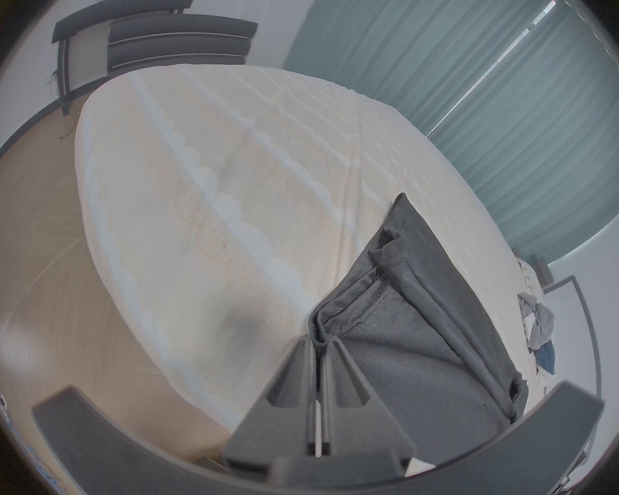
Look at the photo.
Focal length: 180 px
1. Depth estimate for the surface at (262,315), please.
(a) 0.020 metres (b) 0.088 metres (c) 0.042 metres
(b) 0.088 metres
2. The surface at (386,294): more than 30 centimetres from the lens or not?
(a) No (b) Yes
(a) No
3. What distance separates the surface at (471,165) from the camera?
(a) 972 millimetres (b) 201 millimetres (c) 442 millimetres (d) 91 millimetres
(a) 972 millimetres
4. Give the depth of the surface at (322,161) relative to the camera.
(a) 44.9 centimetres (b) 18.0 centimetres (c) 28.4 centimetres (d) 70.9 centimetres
(b) 18.0 centimetres
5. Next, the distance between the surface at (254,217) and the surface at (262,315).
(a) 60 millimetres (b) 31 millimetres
(a) 60 millimetres
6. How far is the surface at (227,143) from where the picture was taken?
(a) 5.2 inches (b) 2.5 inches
(a) 5.2 inches
